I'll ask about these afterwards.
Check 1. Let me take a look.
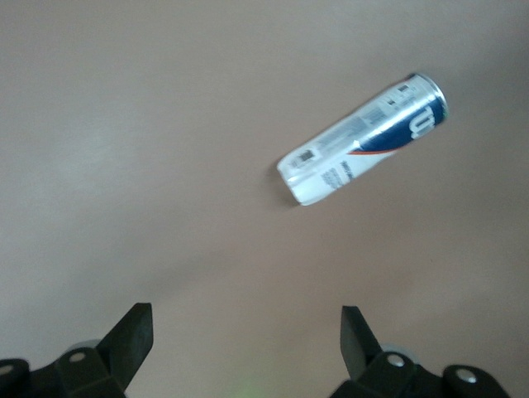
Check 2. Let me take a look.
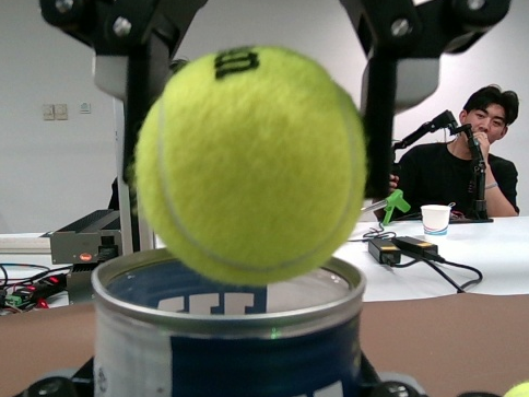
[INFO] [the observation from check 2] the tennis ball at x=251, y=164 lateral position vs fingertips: Right 0.8 centimetres.
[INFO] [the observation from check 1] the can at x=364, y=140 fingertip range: 29.5 centimetres.
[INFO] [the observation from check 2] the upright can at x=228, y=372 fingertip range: 8.2 centimetres.
